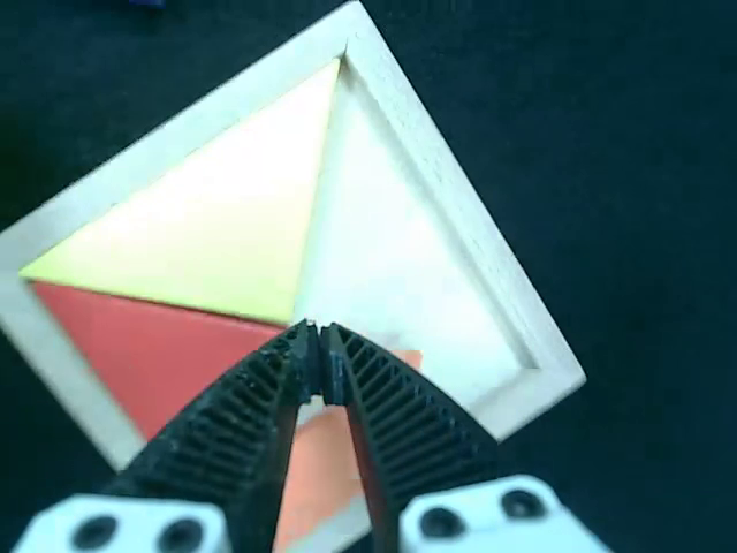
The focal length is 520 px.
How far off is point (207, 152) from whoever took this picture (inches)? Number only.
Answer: 5.5
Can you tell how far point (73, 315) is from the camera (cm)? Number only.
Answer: 14.0
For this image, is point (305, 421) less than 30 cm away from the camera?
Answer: Yep.
